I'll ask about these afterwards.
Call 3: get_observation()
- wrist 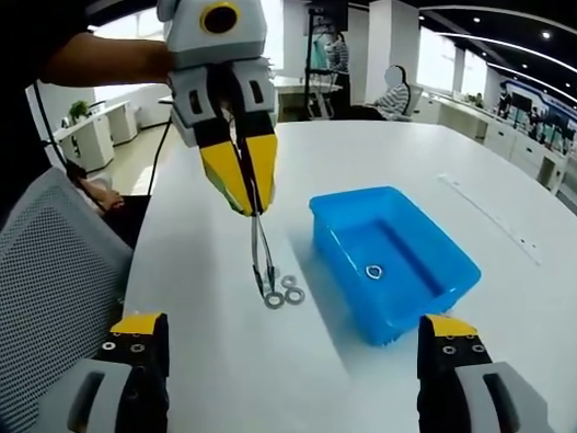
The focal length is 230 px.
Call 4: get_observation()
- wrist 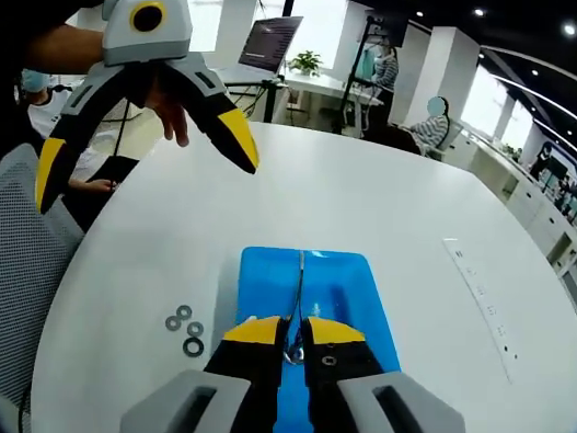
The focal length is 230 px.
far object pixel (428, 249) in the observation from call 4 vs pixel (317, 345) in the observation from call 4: pixel (428, 249) in the observation from call 4
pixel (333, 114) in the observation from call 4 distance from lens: 2.58 meters
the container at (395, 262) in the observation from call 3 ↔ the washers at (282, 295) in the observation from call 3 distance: 0.13 meters
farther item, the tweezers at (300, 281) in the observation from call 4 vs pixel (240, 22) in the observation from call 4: pixel (240, 22) in the observation from call 4
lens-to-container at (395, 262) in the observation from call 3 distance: 0.24 meters
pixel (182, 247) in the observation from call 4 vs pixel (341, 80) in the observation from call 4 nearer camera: pixel (182, 247) in the observation from call 4
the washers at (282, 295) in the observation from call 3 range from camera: 0.22 meters
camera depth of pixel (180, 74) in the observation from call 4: 0.14 meters
